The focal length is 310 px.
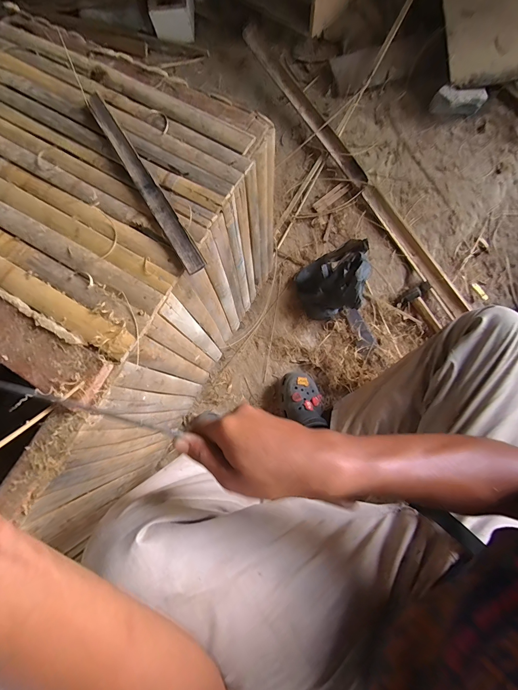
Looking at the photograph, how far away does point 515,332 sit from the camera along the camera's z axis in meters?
0.504

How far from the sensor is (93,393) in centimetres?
33.0

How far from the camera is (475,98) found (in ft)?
2.845

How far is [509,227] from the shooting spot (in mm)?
876

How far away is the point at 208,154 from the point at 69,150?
0.180 meters

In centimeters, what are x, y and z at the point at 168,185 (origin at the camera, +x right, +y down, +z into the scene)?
(-11.2, -19.7, 37.7)

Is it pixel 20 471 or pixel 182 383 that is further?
pixel 182 383

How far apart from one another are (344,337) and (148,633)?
681mm

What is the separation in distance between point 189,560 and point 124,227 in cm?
36.7

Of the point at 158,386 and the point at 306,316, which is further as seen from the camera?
the point at 306,316

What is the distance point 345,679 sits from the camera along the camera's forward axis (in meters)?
0.323

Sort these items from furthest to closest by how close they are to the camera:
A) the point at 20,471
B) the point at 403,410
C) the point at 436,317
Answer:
1. the point at 436,317
2. the point at 403,410
3. the point at 20,471

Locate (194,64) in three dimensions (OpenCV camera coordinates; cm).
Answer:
(-21.4, -93.1, 101.4)

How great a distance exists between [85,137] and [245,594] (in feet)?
1.854

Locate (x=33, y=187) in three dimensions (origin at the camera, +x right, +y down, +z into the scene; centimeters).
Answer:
(-28.5, -20.0, 38.7)

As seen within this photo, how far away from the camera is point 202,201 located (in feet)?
1.221

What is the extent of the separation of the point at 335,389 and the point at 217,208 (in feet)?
1.786

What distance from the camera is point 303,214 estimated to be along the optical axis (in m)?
0.870

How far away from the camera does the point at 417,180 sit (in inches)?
34.40

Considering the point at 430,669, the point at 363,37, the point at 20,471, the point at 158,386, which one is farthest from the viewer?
the point at 363,37

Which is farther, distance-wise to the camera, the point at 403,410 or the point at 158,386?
the point at 403,410

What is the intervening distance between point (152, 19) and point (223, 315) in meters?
1.081

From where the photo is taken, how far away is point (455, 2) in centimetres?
87.0
